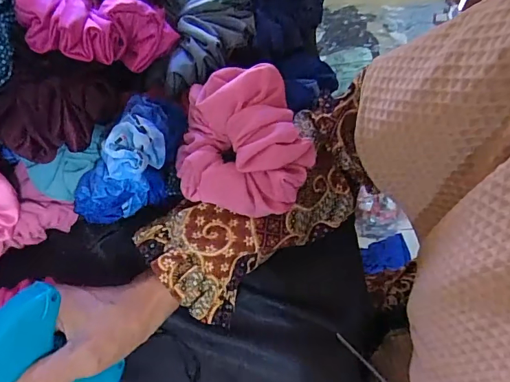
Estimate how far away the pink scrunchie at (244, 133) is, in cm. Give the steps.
Edges: (259, 64), (259, 218)
True size ≈ 12.3 cm
Size in pixels = 218 − 64 = 154 px
Focal length ≈ 430 px
Distance from the camera = focal length × true size / size in pixels = 430 × 12.3 / 154 = 34.3 cm
